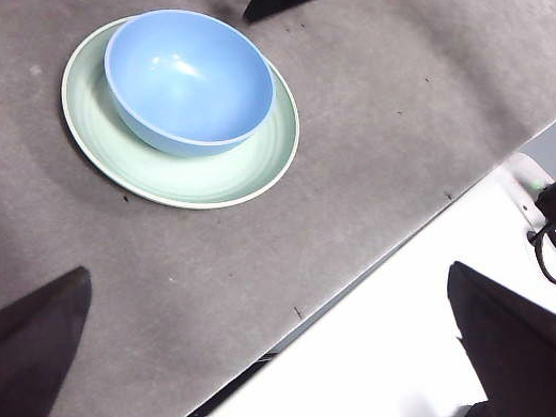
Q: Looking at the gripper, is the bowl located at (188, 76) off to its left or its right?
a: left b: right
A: a
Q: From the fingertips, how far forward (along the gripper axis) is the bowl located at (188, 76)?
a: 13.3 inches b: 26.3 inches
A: a
